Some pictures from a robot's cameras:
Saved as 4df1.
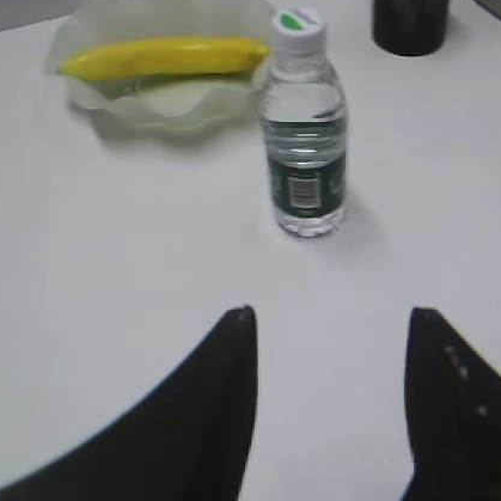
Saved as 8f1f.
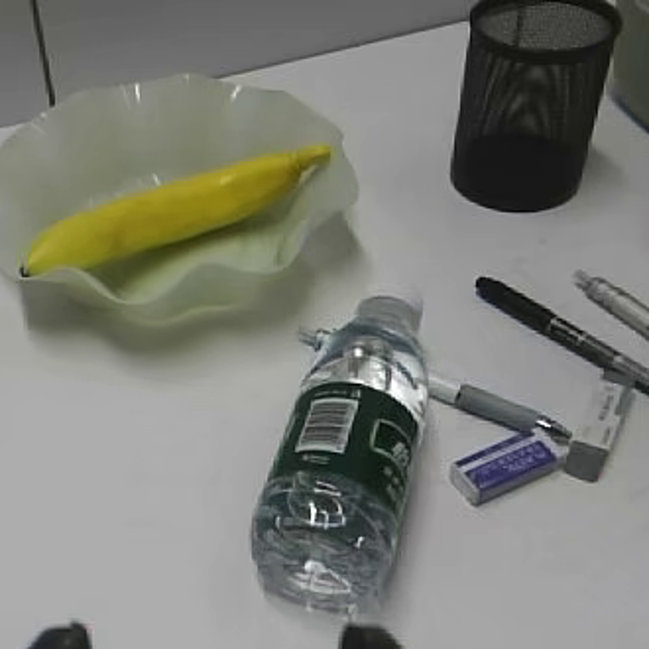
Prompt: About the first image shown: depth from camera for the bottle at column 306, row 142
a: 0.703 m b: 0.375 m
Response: b

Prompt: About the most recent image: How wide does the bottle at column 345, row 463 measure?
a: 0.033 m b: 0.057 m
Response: b

